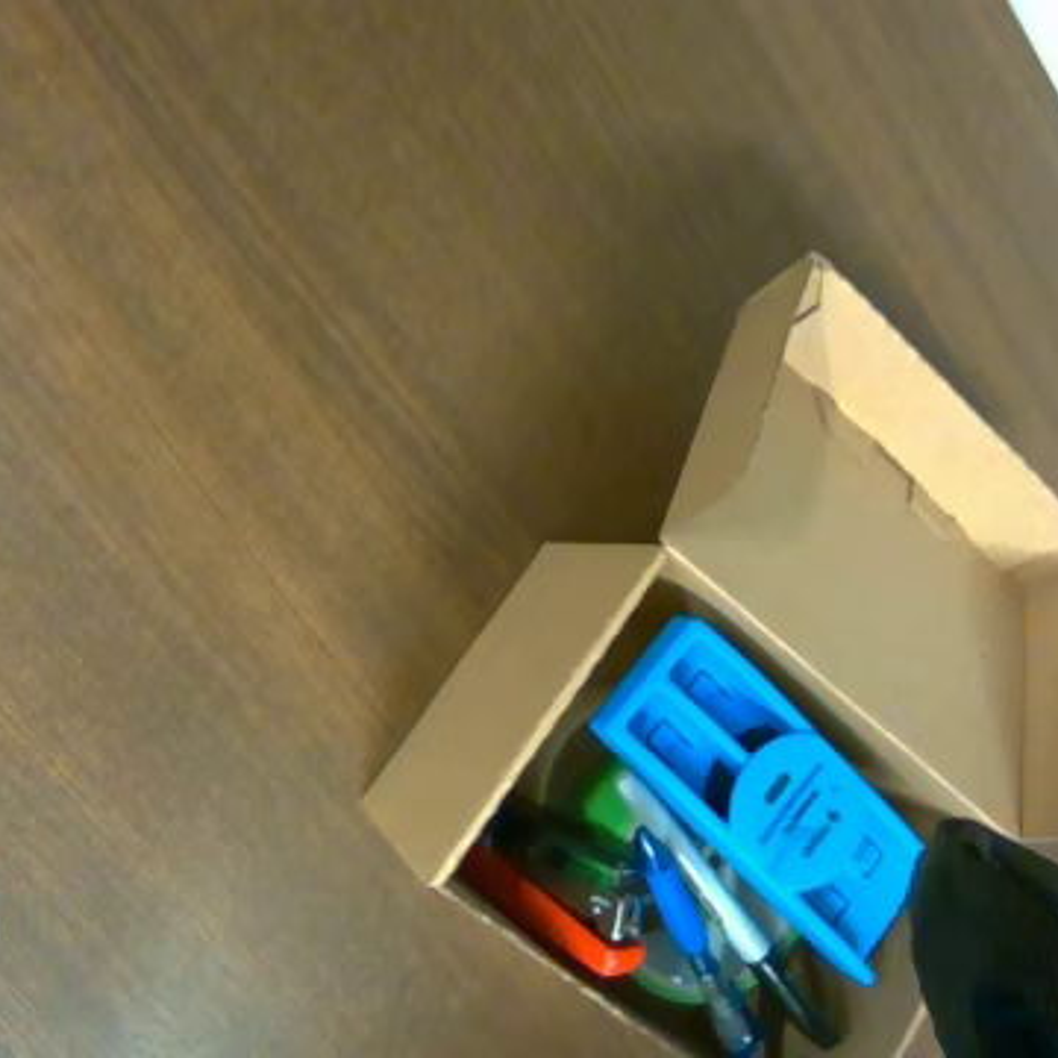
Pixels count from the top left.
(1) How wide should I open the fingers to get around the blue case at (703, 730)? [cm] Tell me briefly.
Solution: Close to 5.3 cm.
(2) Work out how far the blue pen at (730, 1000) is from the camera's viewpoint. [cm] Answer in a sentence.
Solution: It's roughly 34.4 cm from the lens.
